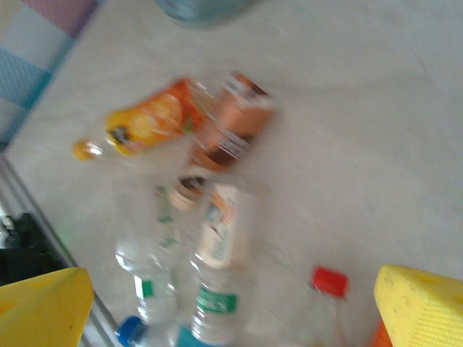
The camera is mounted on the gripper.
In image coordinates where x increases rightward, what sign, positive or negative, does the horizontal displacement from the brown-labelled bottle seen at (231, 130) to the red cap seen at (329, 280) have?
positive
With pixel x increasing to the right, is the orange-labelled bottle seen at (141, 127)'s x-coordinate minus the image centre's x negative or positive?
negative
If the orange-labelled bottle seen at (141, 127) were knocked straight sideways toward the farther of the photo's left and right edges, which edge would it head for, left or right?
right
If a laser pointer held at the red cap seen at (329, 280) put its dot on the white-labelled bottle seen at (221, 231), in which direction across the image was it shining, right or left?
left
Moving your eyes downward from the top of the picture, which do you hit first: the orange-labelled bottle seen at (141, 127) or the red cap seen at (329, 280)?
the orange-labelled bottle
